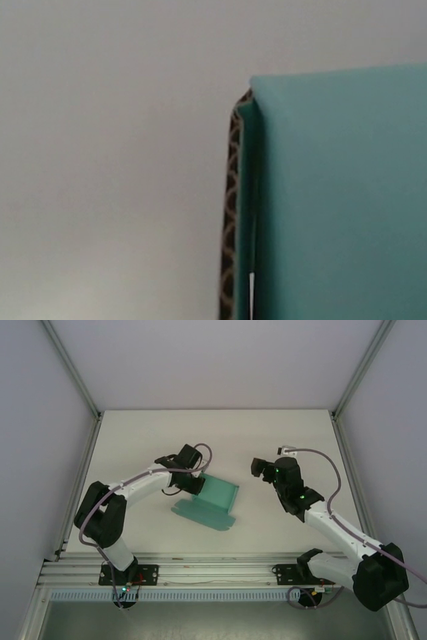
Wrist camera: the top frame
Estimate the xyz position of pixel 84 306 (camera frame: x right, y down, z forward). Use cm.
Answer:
(-4.1, 4.6, 15.0)

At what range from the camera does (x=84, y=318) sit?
0.151 meters

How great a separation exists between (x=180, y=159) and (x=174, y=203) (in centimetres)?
1.4

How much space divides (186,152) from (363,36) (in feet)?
0.225

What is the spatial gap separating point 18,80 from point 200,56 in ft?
0.179

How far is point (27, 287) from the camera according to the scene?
149 millimetres

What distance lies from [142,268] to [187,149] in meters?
0.040

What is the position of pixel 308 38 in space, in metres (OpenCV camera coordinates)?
(0.031, -0.039, 0.153)

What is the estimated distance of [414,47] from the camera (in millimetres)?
155

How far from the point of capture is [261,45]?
152 mm

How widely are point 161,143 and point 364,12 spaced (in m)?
0.078

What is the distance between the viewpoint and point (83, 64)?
148 mm

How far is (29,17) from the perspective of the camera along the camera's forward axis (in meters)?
0.147

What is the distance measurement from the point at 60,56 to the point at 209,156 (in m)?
0.054

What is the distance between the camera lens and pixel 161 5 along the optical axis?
0.490 ft

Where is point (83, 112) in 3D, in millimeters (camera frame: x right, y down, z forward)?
(-39, -14, 149)

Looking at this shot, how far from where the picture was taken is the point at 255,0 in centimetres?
15.1

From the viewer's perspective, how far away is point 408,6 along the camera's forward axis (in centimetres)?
15.5
